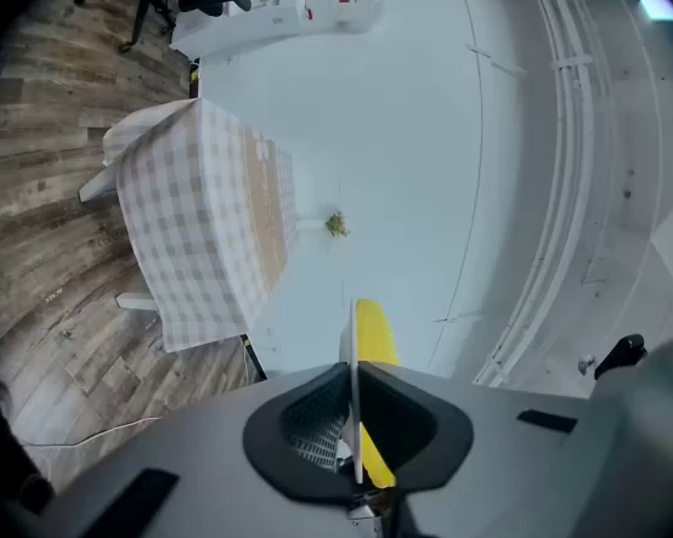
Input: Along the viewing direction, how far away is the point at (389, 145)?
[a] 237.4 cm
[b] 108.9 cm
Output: b
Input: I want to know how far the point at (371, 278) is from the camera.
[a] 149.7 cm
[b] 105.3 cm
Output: a
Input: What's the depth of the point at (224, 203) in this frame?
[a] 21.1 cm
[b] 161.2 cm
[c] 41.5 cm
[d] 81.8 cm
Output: c
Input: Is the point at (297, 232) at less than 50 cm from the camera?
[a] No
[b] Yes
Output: a
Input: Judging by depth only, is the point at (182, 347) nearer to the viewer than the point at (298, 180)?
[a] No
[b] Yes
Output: b
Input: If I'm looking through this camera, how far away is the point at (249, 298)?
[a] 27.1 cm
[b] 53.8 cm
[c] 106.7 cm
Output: b
